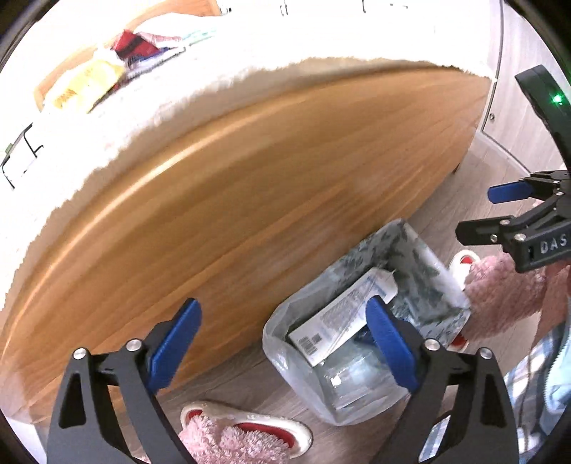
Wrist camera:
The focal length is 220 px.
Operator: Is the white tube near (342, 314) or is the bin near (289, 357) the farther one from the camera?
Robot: the white tube
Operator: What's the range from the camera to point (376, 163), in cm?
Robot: 18.7 centimetres
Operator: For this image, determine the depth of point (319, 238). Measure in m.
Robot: 0.218 metres
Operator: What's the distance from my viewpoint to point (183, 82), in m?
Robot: 0.078 metres
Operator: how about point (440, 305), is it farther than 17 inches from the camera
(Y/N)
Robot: N
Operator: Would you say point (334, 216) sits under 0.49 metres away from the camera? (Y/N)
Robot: Y
